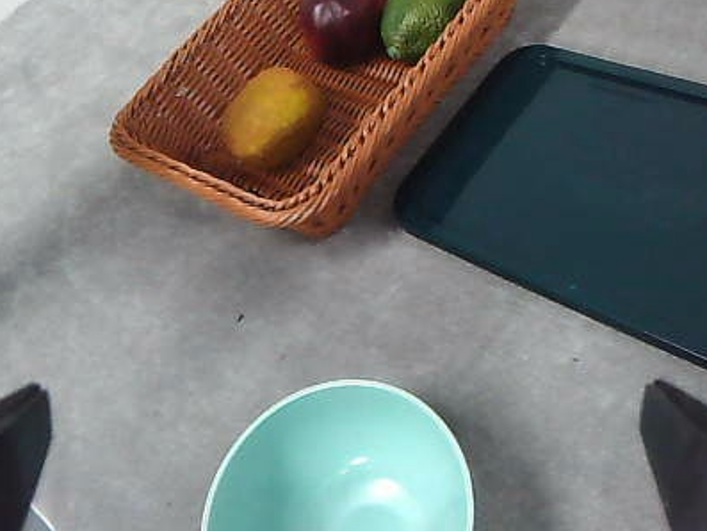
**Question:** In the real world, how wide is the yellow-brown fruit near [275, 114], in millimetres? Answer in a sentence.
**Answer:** The physical width of the yellow-brown fruit near [275, 114] comes out to 69 mm.

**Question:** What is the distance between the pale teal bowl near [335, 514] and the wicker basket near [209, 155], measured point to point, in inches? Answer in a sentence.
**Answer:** From the pale teal bowl near [335, 514] to the wicker basket near [209, 155] it is 10.9 in.

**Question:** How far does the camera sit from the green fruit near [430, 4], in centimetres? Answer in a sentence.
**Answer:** The range from the camera to the green fruit near [430, 4] is 51.3 cm.

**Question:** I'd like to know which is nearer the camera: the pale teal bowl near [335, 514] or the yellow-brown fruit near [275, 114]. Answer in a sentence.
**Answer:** Of the pale teal bowl near [335, 514] and the yellow-brown fruit near [275, 114], the lower depth value goes to the pale teal bowl.

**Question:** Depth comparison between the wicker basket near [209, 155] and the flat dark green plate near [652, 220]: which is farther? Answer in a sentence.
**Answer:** Of the wicker basket near [209, 155] and the flat dark green plate near [652, 220], the one with the larger depth is the wicker basket.

